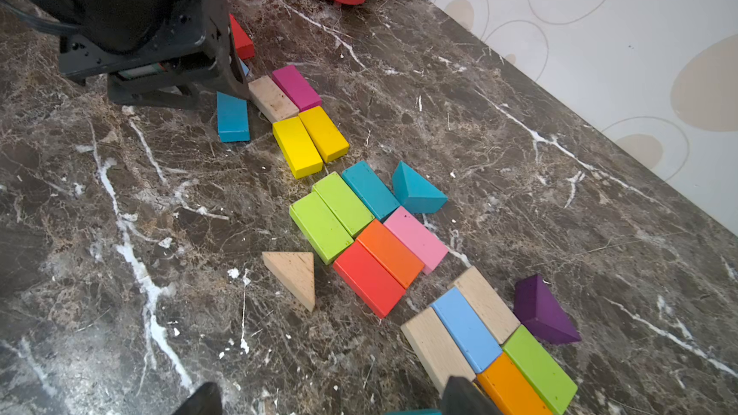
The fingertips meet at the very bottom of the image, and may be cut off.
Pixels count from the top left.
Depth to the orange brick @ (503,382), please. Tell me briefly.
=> Roughly 0.228 metres.
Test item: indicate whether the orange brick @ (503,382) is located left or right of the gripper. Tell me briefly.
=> The orange brick @ (503,382)? right.
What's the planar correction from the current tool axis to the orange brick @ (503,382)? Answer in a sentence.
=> The gripper should go 0.132 metres to the right and 0.115 metres down.
